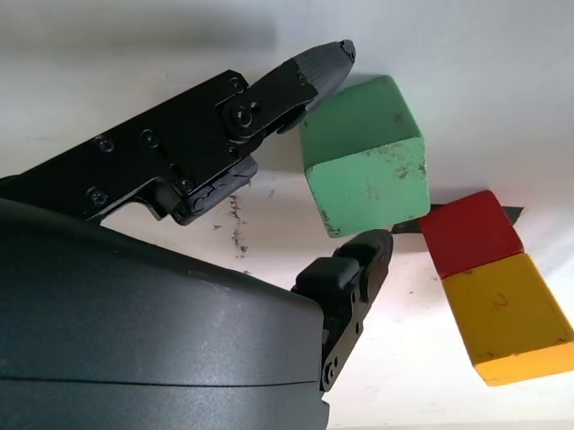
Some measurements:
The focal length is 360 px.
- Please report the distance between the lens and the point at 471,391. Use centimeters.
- 43.6 centimeters, roughly.
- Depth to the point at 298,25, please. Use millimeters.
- That's 150 millimeters.
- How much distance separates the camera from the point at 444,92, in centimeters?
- Somewhere near 17.2 centimeters.
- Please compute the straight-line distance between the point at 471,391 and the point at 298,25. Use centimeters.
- Around 47.1 centimeters, point to point.
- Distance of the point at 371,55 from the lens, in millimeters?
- 159 millimeters from the camera.
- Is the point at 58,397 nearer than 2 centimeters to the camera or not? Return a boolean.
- false
